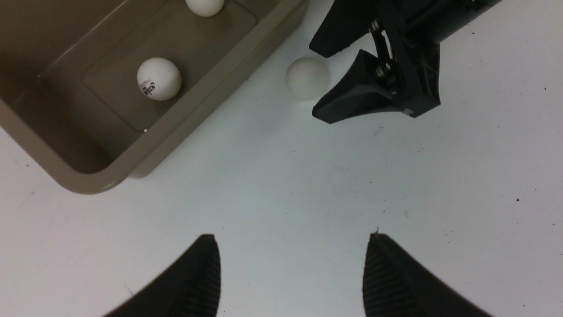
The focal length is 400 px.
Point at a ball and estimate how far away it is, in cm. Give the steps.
Pixel: (159, 77)
Edge pixels: (137, 79), (181, 79)
Size in pixels = 181 - 137 = 44 px
Real size ≈ 4.0 cm
Depth = focal length · real size / size in pixels = 400 · 4.0 / 44 = 36.4 cm
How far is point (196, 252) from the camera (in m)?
0.101
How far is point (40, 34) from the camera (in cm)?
39.0
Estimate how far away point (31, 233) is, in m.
0.366
